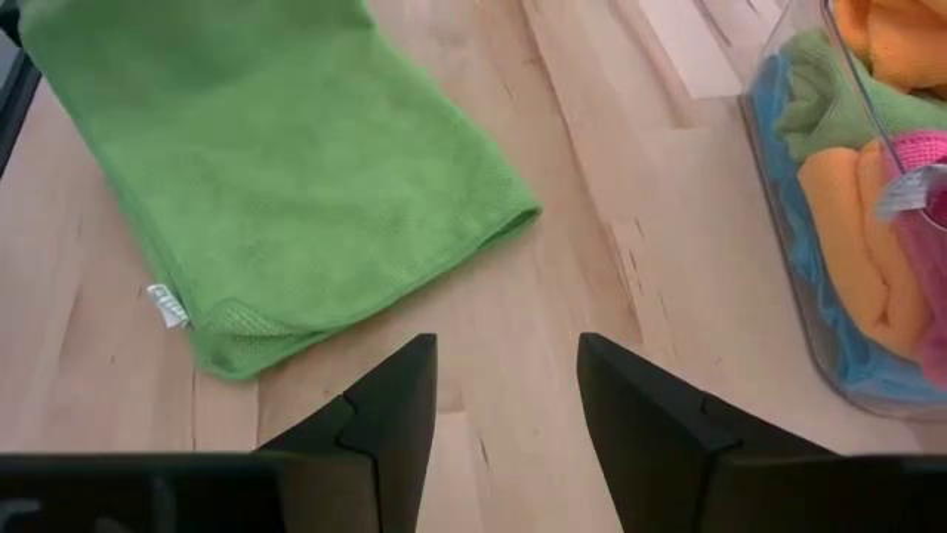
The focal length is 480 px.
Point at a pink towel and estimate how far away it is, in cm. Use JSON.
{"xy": [919, 145], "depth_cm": 20.6}
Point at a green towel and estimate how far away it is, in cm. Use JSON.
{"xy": [314, 185], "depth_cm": 27.7}
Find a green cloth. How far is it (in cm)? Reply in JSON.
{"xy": [823, 123], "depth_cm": 24.9}
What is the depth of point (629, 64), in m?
0.34
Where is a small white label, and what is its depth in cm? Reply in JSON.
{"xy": [169, 305], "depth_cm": 23.4}
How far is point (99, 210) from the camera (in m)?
0.26
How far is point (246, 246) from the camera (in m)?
0.26
